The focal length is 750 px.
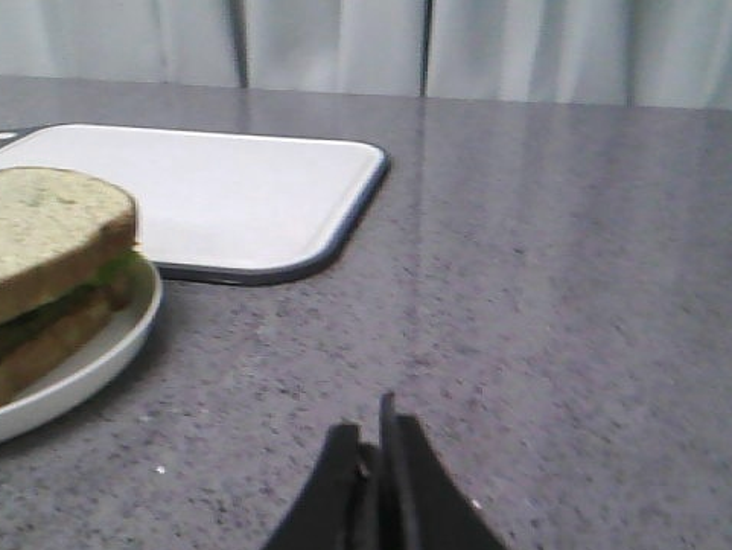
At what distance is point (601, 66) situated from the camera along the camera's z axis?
72.5 cm

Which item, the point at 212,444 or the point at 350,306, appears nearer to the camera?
the point at 212,444

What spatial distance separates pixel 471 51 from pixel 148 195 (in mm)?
385

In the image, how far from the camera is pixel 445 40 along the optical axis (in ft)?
2.430

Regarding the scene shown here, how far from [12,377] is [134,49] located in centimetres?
58.6

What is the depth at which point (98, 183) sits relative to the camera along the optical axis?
0.364 metres

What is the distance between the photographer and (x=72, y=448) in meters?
0.288

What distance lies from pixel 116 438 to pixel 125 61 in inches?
24.62

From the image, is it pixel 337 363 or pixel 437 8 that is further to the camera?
pixel 437 8

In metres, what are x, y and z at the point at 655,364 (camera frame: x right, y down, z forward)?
(0.128, 0.040, 0.334)

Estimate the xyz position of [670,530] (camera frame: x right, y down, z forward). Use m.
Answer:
(0.100, 0.084, 0.250)

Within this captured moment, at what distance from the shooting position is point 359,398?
1.030ft

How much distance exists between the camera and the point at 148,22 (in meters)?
0.792

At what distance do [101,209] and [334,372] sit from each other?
0.127 metres

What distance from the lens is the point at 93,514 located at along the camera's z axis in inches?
10.12

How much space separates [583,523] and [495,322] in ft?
0.426

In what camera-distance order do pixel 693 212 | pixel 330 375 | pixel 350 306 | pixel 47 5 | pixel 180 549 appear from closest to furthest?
pixel 180 549, pixel 330 375, pixel 350 306, pixel 693 212, pixel 47 5

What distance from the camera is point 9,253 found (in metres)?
0.301

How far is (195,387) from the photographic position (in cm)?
32.2

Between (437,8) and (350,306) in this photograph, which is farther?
(437,8)

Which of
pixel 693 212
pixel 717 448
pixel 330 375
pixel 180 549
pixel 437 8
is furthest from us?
pixel 437 8

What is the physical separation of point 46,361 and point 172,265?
0.336ft

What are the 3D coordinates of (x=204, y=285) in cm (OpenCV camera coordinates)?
(-8.8, 0.6, 40.6)
